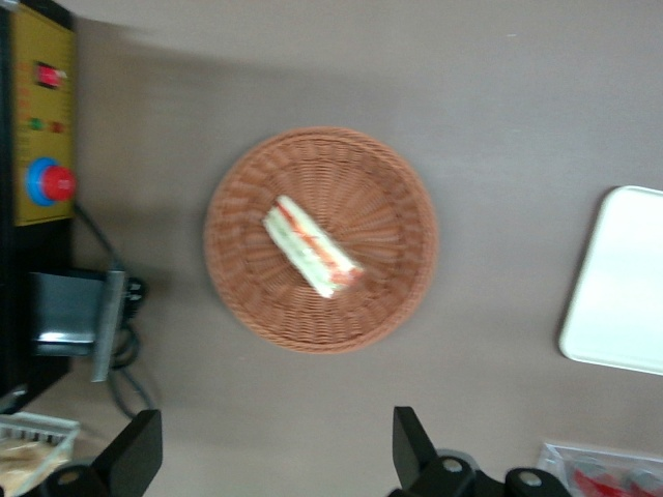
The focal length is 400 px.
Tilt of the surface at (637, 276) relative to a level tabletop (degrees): 0
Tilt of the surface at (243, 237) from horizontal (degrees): 45
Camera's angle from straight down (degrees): 8
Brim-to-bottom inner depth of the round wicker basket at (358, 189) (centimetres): 4.3
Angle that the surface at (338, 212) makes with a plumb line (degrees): 89
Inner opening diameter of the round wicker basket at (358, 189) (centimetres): 27.2
